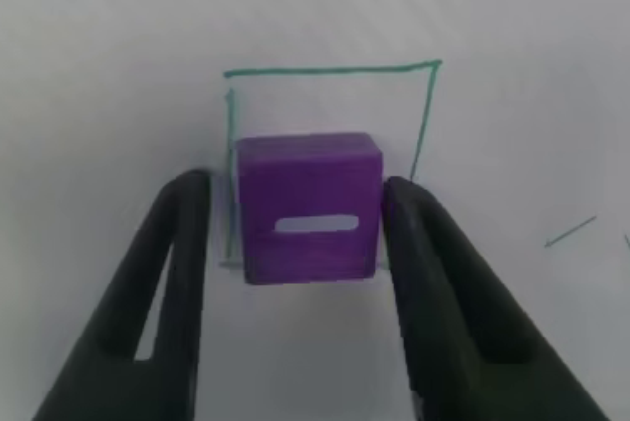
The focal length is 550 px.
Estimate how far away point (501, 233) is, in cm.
13.9
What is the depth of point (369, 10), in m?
0.113
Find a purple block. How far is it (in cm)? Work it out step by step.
Position in the image: (310, 175)
Edge pixels: (242, 211), (379, 205)
Size in pixels = sqrt((379 - 242)**2 + (211 - 205)**2) = 137 px
Actual size ~ 3.3 cm
Distance from the camera = focal length * actual size / size in pixels = 550 * 3.3 / 137 = 13.2 cm
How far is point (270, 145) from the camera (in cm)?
12.1
